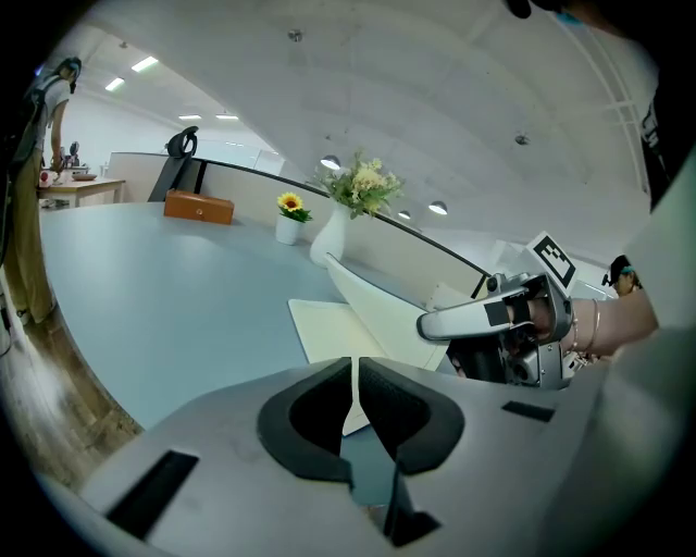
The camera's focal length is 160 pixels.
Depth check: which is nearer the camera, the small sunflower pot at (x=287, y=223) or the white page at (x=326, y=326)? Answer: That's the white page.
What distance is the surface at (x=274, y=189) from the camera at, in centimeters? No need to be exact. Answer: I'd estimate 71 centimetres.
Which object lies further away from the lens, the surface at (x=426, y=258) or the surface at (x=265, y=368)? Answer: It would be the surface at (x=426, y=258).
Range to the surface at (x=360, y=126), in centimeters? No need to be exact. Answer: I'd estimate 328 centimetres.
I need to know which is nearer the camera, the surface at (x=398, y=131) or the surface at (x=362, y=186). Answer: It looks like the surface at (x=362, y=186) is nearer.
